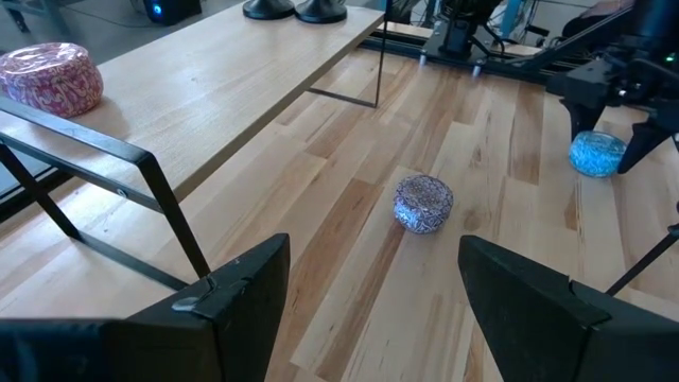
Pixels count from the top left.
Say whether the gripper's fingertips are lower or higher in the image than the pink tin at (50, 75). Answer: lower
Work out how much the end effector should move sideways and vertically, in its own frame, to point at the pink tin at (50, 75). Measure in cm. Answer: left by 21.8 and up by 5.2
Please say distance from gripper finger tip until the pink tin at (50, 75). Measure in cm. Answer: 27.5
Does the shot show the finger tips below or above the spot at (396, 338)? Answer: above
